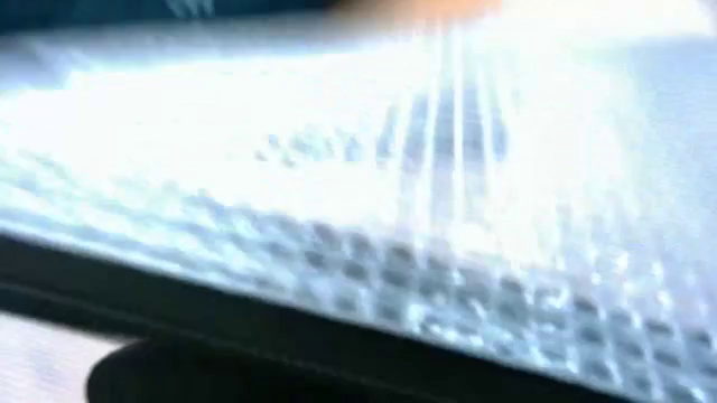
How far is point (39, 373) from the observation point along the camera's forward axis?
20.8 centimetres

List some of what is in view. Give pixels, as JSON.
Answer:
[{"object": "mesh", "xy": [426, 168]}]

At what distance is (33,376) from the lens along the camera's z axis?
0.208m

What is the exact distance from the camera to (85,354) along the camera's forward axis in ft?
0.659
